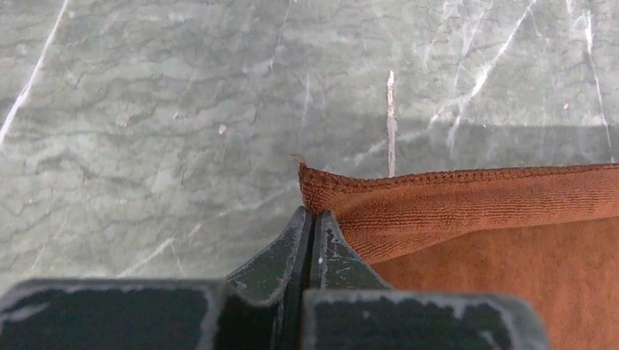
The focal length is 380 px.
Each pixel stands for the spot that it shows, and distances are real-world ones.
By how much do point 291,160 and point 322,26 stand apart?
7.8cm

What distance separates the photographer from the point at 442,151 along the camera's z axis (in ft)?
0.76

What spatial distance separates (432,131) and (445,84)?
31mm

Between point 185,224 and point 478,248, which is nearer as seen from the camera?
point 185,224

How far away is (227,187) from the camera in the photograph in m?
0.20

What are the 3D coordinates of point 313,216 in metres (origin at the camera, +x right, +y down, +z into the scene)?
(0.001, 0.014, 0.135)

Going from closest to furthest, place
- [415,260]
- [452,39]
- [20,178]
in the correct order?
[20,178]
[415,260]
[452,39]

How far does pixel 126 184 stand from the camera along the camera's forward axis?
0.19 m

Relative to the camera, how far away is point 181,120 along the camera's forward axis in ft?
0.64

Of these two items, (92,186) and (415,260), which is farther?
(415,260)

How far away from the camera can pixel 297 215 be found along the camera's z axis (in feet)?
0.45

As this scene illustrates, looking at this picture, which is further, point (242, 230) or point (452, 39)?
point (452, 39)

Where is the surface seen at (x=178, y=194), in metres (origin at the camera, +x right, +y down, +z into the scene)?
(-0.065, 0.010, 0.193)

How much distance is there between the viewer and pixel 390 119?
0.22 meters

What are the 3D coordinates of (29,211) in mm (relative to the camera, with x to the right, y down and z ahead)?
(-125, 16, 178)

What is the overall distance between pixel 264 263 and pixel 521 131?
0.22m

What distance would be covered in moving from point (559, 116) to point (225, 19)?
0.23 metres

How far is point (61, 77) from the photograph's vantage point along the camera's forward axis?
0.18 m

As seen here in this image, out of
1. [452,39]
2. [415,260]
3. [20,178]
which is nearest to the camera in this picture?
[20,178]

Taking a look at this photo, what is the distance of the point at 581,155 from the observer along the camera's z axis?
259 millimetres

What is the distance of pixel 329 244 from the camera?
0.10m

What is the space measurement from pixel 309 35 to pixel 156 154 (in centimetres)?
10.3
